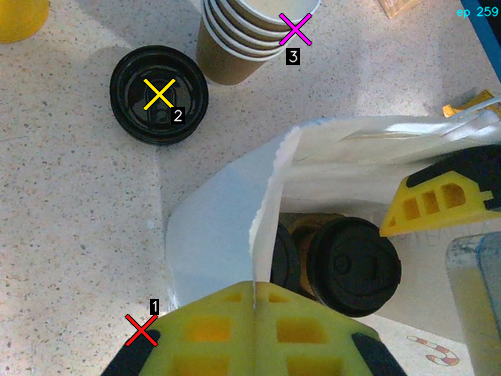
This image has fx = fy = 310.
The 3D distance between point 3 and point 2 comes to 0.143 m.
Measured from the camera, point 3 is 0.242 m away.
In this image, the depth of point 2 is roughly 0.301 m.
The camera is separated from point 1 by 0.065 m.
